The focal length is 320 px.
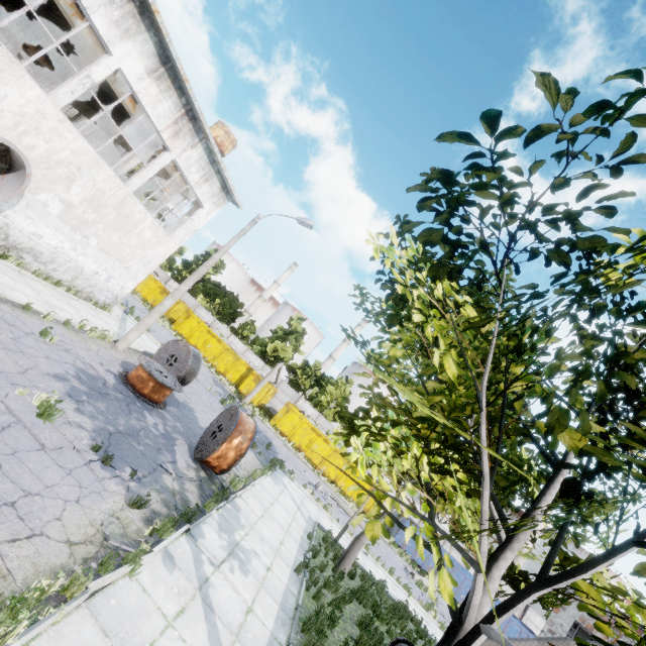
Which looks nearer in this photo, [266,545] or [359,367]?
[266,545]

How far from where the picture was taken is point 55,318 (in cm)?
1153

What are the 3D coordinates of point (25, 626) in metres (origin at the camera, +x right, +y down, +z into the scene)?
(-2.98, 3.04, 3.24)

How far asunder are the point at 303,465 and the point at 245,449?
16185 mm

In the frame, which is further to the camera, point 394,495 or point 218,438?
point 394,495

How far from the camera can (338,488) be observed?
2583cm

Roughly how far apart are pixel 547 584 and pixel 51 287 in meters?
18.1

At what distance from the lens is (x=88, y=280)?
1602cm

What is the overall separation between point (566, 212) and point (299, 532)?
13.7 meters

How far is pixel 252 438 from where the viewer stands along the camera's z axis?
10.6m

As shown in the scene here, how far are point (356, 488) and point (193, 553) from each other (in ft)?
15.2

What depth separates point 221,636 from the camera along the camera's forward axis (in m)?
5.43

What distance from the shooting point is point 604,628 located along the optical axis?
117 inches

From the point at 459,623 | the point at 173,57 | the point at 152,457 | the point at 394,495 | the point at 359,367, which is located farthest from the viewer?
the point at 359,367

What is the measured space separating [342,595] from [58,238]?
1724cm

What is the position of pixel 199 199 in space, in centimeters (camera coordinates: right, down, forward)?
(-699, -699, 1825)

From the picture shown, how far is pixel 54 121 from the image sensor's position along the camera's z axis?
436 inches

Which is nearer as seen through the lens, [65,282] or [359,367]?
[65,282]

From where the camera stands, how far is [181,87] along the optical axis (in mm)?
13594

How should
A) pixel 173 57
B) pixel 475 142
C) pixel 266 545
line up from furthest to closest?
pixel 173 57 > pixel 266 545 > pixel 475 142

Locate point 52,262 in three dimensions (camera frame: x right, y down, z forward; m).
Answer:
(-11.81, -2.63, 14.13)

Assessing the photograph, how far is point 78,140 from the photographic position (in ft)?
39.3

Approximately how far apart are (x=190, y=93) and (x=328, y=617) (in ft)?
60.9
